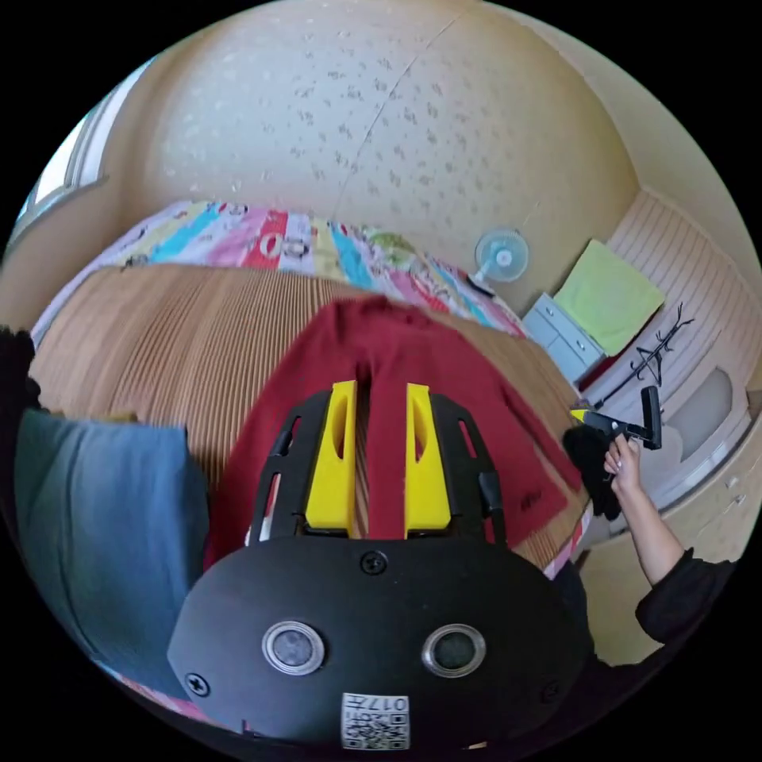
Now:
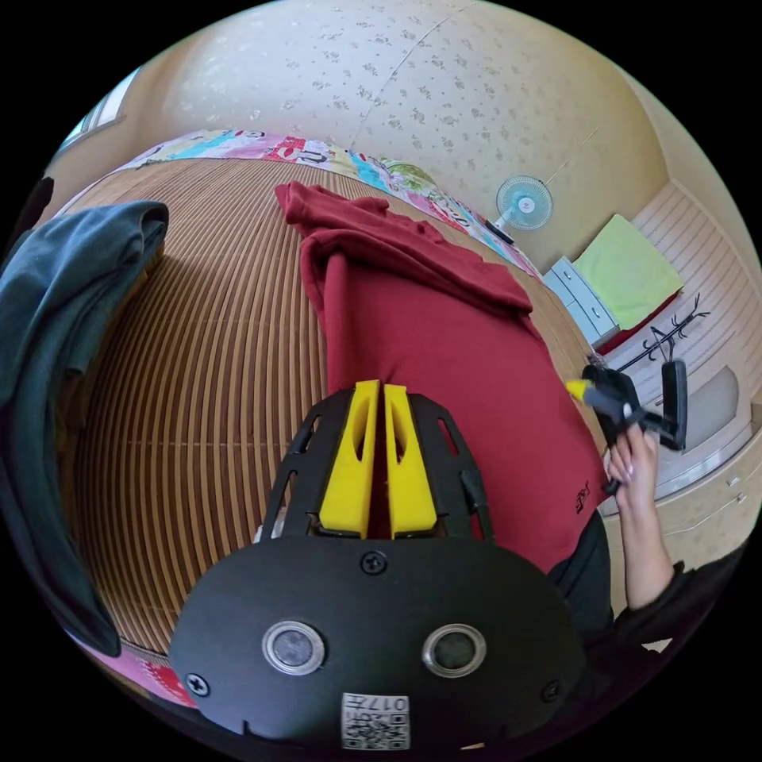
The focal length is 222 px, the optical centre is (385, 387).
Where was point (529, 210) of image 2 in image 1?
[506, 263]
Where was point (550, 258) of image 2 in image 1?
[531, 297]
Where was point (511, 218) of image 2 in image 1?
[490, 272]
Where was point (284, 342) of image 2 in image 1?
hidden
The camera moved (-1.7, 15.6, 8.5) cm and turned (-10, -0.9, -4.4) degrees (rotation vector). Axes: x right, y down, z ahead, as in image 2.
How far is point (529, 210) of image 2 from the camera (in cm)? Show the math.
Same point in image 1: (506, 263)
Lens distortion: too large to triangulate
Estimated depth ~ 93.0 cm
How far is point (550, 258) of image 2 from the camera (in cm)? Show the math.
Same point in image 1: (531, 297)
Lens distortion: too large to triangulate
Estimated depth ~ 161.3 cm
